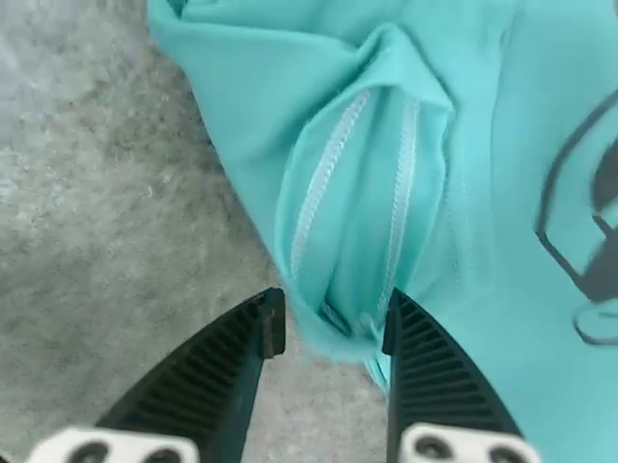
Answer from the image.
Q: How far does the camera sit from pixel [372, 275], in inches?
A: 5.9 inches.
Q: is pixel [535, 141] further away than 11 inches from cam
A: No.
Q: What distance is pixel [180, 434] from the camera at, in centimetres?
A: 7.9 centimetres.
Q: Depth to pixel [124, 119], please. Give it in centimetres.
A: 15.4 centimetres.
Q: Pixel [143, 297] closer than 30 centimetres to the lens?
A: Yes.
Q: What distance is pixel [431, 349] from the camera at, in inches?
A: 4.1 inches.
